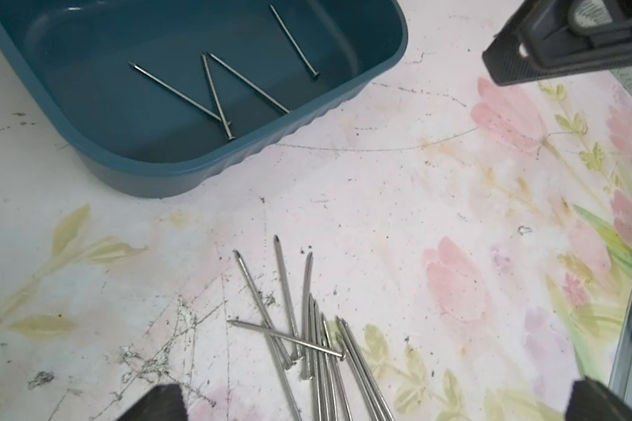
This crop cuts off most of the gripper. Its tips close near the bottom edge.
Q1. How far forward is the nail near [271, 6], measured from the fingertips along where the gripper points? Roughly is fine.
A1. The remaining forward travel before the fingers are even with the nail near [271, 6] is 309 mm.

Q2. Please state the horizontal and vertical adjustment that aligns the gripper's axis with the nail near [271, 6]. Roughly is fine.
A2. In the wrist camera view, aligning the jaws with the nail near [271, 6] takes a move of 88 mm to the left and 49 mm up.

